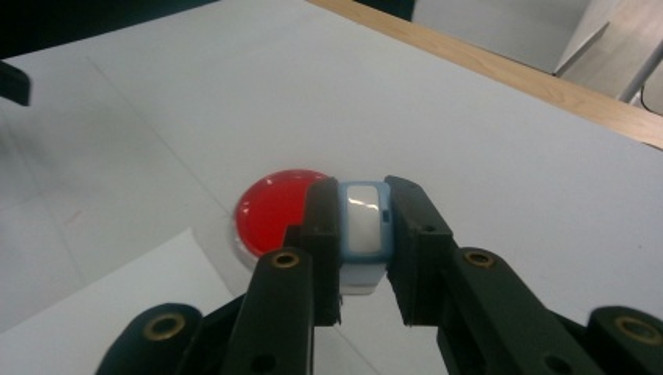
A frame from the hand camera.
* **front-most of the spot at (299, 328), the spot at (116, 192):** spot at (299, 328)
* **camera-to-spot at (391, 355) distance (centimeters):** 17.4
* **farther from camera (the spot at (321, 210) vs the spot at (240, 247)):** spot at (240, 247)
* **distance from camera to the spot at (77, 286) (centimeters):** 20.0
